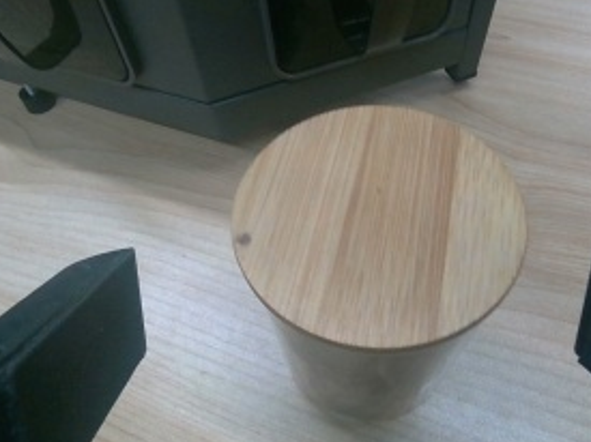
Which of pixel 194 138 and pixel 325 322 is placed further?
pixel 194 138

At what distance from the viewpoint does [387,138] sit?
10.7 cm

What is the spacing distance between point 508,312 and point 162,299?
0.13 m

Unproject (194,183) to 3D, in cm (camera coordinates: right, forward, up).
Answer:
(-4.4, 20.7, 1.6)

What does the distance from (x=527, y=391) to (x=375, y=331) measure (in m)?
0.09

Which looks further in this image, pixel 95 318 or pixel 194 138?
pixel 194 138

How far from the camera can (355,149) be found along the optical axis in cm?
10.6

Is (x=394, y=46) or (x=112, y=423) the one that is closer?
(x=112, y=423)

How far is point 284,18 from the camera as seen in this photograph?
0.16 meters

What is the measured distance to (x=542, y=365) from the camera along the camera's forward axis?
0.15 metres

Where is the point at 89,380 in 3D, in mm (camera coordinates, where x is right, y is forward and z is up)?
(-32, 74, -25)

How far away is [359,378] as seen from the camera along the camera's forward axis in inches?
3.93

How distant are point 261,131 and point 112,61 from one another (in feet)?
0.23

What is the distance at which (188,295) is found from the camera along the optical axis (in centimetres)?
17.7

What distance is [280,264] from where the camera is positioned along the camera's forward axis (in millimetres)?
92

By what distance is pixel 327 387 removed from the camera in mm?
118

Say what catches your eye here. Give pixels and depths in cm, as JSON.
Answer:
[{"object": "rack", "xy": [185, 52], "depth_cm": 16.0}, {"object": "round wooden lid", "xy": [379, 222], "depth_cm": 9.5}]

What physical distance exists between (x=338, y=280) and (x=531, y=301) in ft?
0.34
